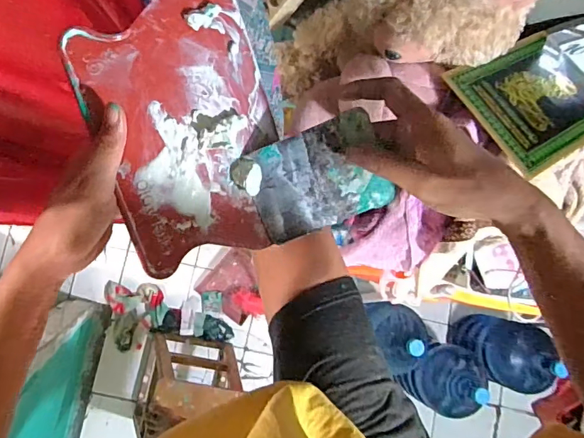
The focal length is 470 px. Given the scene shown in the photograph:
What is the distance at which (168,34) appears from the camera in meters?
0.317

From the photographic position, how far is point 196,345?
2036mm

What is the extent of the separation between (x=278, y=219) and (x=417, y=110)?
0.428 ft

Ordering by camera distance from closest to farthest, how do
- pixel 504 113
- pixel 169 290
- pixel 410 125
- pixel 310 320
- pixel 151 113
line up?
pixel 151 113 → pixel 410 125 → pixel 310 320 → pixel 504 113 → pixel 169 290

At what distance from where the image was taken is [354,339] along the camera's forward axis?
51.1 cm

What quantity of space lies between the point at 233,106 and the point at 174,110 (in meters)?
0.050

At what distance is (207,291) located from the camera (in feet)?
6.844

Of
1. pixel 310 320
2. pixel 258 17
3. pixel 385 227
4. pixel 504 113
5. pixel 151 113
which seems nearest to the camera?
pixel 151 113

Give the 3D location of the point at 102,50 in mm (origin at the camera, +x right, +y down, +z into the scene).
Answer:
(-128, -113, 291)

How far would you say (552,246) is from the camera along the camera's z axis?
0.338 meters

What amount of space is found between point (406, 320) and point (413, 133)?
1.677 meters

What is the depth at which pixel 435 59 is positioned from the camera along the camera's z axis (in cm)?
75.3

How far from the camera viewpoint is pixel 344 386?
504mm

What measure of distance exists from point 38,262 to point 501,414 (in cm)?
242.3

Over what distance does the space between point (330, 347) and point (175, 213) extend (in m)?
0.249

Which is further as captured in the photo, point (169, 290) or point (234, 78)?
point (169, 290)

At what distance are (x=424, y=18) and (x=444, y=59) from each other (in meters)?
0.089

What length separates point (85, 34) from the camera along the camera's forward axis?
28.2 centimetres

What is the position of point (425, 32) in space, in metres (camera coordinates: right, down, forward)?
(0.187, -0.272, 0.704)

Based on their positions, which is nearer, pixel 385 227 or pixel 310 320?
pixel 310 320

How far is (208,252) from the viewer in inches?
82.58

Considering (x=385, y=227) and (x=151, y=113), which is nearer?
(x=151, y=113)

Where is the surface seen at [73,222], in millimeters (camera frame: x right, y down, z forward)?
(-141, 2, 283)
